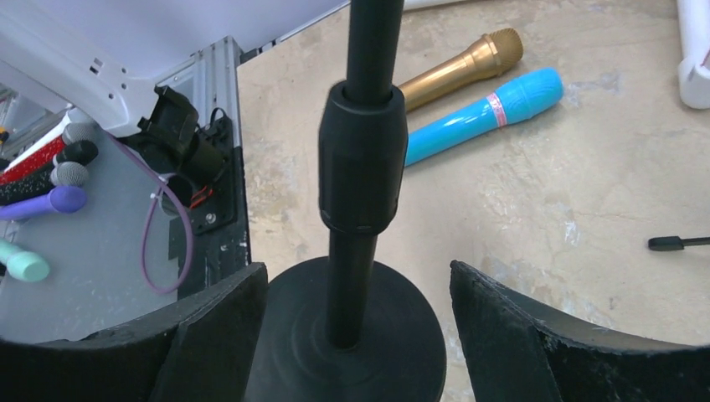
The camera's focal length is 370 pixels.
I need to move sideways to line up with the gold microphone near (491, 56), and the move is 148 mm to the right.
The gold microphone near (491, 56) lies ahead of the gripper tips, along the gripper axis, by 315 mm.
